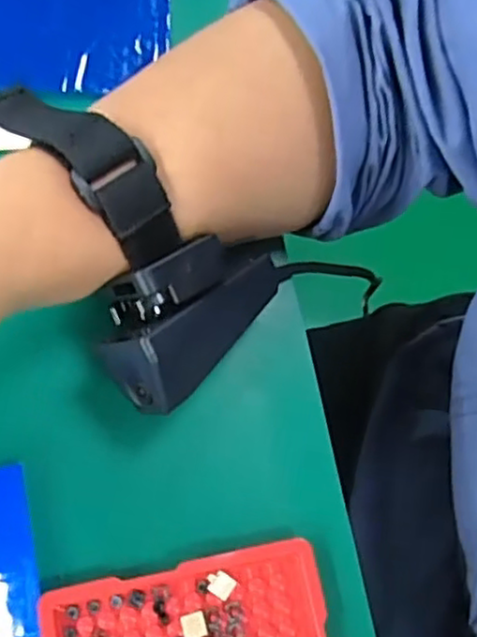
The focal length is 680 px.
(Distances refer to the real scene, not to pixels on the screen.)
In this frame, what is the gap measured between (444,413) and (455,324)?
0.063m

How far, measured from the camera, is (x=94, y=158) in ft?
0.708

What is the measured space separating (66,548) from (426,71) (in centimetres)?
21.8

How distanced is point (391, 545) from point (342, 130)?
0.215m

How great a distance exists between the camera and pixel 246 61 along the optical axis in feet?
0.817

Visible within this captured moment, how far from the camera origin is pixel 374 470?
0.378m

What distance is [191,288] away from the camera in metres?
0.229

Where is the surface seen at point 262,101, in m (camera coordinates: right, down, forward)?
(0.008, -0.076, 0.241)

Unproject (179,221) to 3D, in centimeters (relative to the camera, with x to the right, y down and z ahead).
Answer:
(-2.1, -3.3, 23.5)

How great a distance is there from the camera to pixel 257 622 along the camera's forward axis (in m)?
0.248

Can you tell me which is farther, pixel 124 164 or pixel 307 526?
pixel 307 526

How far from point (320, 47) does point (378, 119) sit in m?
0.035

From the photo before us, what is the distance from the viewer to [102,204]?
217 mm

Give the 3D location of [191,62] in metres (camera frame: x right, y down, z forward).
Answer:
(-0.018, -0.095, 0.254)

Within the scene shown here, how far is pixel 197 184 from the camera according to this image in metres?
0.233

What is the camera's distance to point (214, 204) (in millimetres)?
238

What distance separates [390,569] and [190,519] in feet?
0.455

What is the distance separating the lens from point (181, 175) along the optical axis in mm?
230

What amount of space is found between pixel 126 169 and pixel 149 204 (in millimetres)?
14
